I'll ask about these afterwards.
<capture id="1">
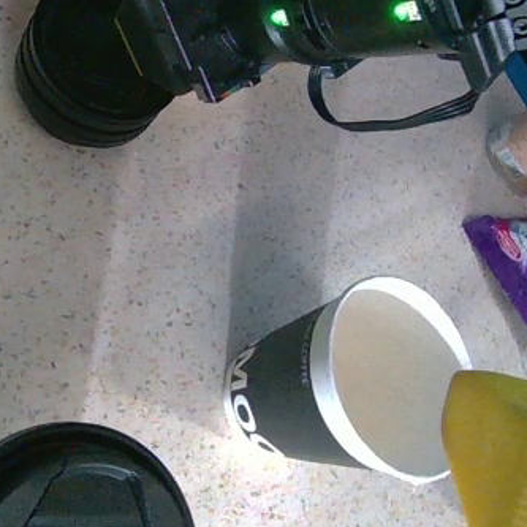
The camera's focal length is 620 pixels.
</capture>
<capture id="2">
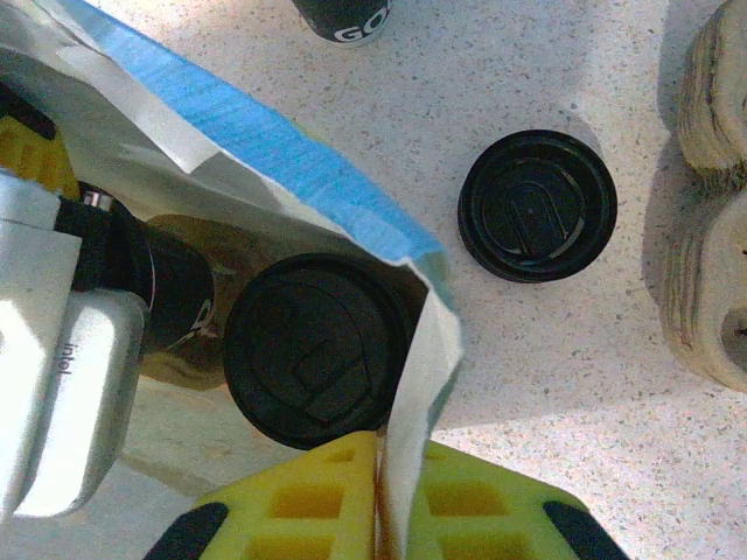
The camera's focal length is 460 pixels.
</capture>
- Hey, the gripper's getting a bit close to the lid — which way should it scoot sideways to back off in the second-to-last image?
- right
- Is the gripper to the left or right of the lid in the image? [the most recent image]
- left
